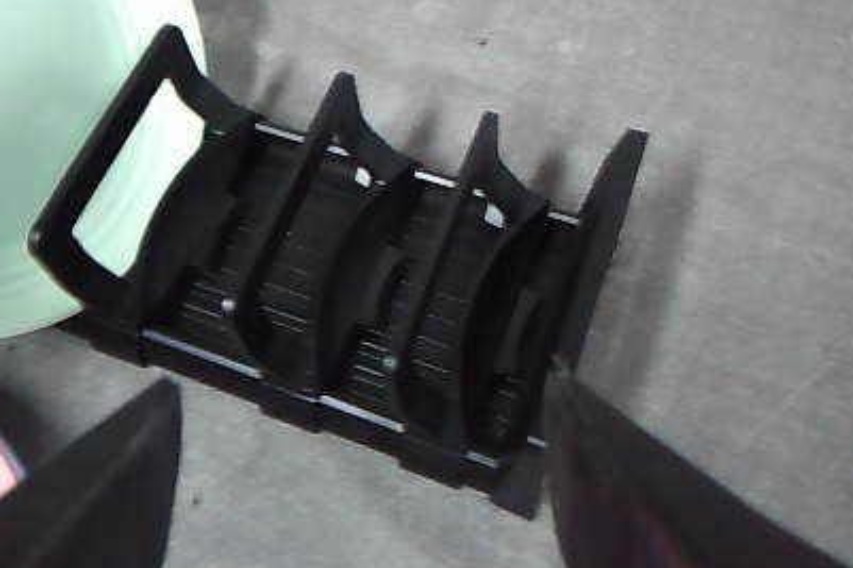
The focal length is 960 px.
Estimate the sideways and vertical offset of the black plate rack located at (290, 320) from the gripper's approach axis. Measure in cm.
Left 2.6 cm, down 11.1 cm.
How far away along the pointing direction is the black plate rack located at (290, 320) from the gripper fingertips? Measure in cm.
About 21.8 cm.
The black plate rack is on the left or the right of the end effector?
Left.
